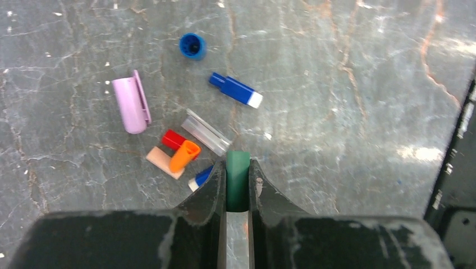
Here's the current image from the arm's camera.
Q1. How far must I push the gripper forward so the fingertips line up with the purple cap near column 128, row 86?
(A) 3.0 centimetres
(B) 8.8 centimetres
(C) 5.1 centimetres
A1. C

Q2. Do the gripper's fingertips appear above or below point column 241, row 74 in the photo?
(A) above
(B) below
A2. B

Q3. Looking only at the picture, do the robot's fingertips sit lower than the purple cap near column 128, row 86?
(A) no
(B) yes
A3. B

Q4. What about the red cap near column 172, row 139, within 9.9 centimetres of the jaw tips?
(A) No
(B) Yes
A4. B

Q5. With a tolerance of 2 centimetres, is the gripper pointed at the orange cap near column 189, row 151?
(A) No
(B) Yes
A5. A

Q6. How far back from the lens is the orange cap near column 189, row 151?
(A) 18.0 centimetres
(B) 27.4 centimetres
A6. A

